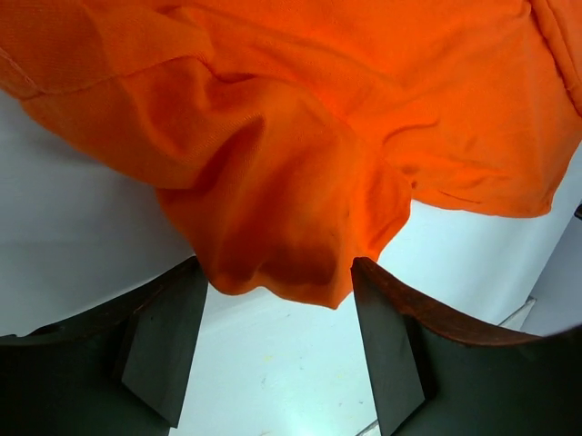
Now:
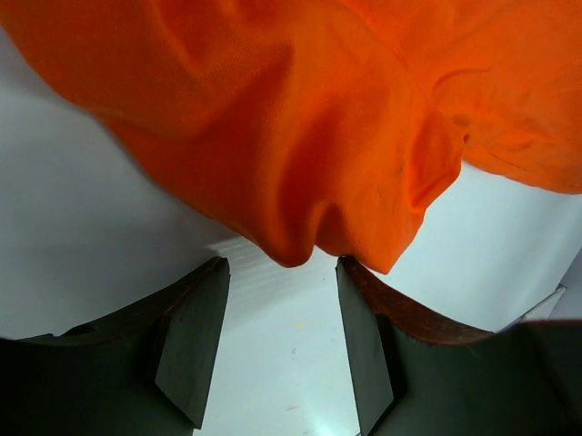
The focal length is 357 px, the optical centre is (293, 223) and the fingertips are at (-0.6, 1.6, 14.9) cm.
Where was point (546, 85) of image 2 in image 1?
[492, 130]
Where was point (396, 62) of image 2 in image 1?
[346, 128]
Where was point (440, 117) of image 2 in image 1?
[389, 168]
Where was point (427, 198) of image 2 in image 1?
[382, 240]
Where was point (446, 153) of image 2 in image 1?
[396, 198]
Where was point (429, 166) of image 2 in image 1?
[382, 211]
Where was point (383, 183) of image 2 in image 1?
[335, 226]
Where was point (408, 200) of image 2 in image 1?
[363, 242]
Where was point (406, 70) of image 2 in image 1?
[356, 133]
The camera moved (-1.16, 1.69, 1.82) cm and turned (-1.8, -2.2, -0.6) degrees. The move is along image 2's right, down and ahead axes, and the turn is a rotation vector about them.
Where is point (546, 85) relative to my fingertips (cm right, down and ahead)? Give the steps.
Match in image 1: (492, 130)
Lens distortion: small
With the camera's turn undone = (492, 130) rotated by (1.8, 2.2, 0.6) degrees = (513, 118)
Shift in x = 513 − 546 = -33 px
Pixels from centre = 513 − 293 = 220 px
Depth = (focal length × move right − pixels from centre × move ahead) ÷ shift = (357 × (-1.16) − 220 × 1.82) ÷ (-33) = (-414.12 − 400.4) ÷ (-33) = -814.52 ÷ (-33) = 24.7 cm
Right of the camera ≈ 17.7 cm
Down from the camera ≈ -9.6 cm
From the fingertips = (right, down, depth) − fingertips = (17.7, -9.6, 24.7) − (-0.6, 1.6, 14.9) = (18.3, -11.2, 9.8) cm
Between the fingers? no
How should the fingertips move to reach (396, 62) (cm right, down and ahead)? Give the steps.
Match in image 1: (346, 128)
Lens distortion: small
With the camera's turn undone = (346, 128) rotated by (1.8, 2.2, 0.6) degrees = (362, 116)
Shift in y = 116 − 62 = 54 px
Pixels from centre = 116 − 223 = -107 px
Depth = (focal length × move down − pixels from centre × move ahead) ÷ shift = (357 × 1.69 − (-107) × 1.82) ÷ 54 = (603.33 − (-194.74)) ÷ 54 = 798.07 ÷ 54 = 14.8 cm
Right of the camera = (x − centre x) × depth ÷ focal length = (396 − 293) × 14.8 ÷ 357 = 4.3 cm
Down from the camera = (y − centre y) × depth ÷ focal length = (62 − 223) × 14.8 ÷ 357 = -6.7 cm
From the fingertips = (right, down, depth) − fingertips = (4.3, -6.7, 14.8) − (-0.6, 1.6, 14.9) = (4.9, -8.3, -0.1) cm
Between the fingers? no
